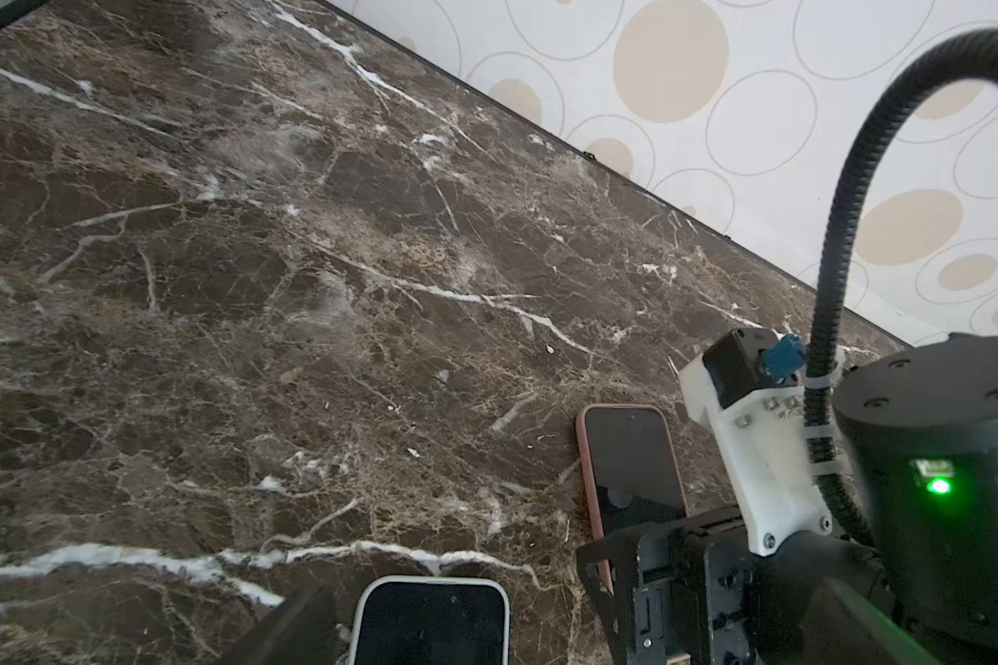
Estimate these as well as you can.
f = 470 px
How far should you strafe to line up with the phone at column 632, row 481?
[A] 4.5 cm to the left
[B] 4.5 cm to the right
B
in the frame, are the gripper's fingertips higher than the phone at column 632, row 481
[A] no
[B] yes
A
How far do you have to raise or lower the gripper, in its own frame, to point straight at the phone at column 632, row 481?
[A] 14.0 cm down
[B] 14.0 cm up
A
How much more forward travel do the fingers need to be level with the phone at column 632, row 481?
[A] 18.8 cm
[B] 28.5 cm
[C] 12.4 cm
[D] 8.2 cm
A
